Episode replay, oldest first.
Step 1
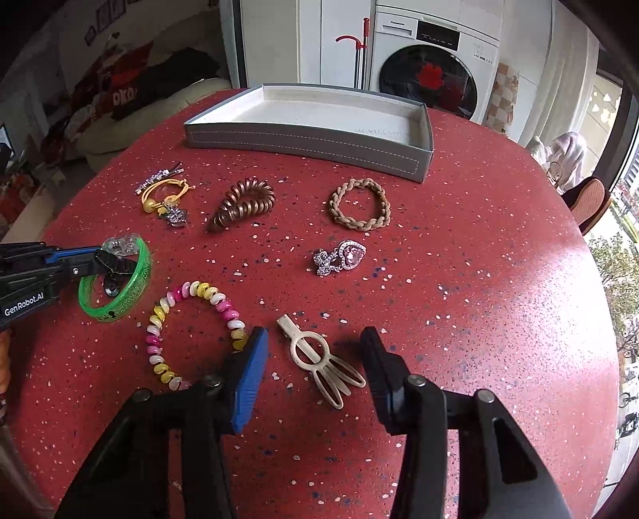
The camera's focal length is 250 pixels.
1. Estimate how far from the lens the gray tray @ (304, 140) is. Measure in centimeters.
around 21.8cm
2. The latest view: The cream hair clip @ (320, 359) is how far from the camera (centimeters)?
around 12.0cm
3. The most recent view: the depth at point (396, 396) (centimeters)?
around 7.0cm
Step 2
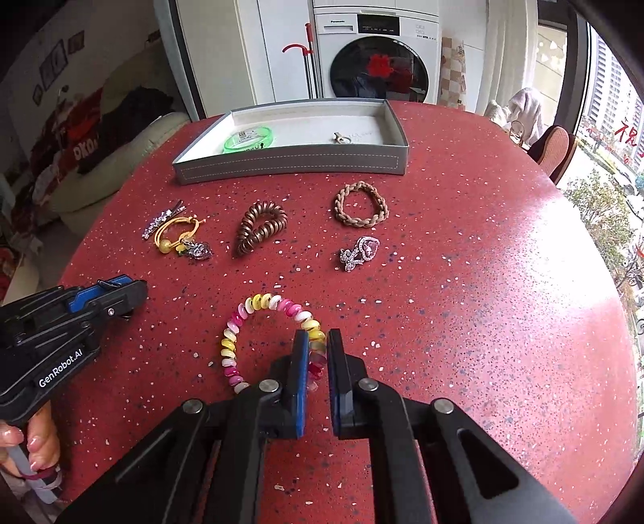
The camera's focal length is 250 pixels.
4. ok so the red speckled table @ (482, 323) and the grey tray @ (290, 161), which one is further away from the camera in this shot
the grey tray
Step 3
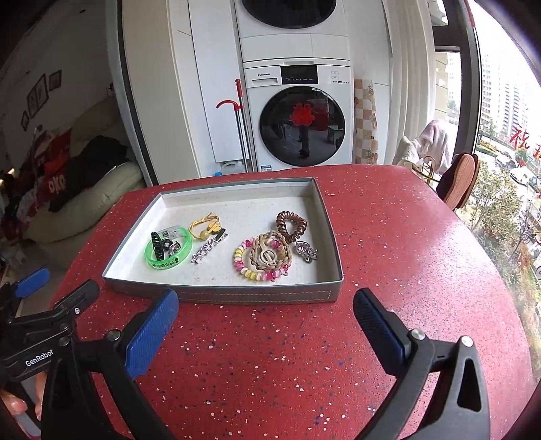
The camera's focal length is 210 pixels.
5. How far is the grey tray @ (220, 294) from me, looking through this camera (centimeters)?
around 19.7cm
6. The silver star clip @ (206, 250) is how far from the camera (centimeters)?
around 27.0cm
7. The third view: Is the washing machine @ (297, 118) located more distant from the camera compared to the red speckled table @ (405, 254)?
yes
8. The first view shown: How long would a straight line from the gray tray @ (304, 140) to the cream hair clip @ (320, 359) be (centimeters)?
around 20.1cm
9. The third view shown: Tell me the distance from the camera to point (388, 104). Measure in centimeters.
around 103.1cm
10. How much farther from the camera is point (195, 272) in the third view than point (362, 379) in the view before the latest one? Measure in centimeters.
17.3cm
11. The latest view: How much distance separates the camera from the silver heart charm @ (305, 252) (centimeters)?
around 24.6cm
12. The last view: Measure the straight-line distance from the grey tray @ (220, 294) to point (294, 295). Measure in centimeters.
around 7.3cm
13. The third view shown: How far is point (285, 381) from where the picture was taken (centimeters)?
around 14.4cm
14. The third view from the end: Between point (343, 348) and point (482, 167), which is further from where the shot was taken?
point (482, 167)
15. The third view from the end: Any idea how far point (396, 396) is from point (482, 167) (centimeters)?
around 32.3cm
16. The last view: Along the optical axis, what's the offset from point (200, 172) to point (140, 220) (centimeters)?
around -70.3cm
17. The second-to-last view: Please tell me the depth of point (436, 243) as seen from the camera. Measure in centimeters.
around 19.0cm
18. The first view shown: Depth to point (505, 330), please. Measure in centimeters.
around 12.7cm
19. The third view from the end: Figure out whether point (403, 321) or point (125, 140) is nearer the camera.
point (403, 321)
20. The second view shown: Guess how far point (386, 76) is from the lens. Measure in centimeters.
around 88.5cm
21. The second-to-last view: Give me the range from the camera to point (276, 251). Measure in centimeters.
around 20.1cm
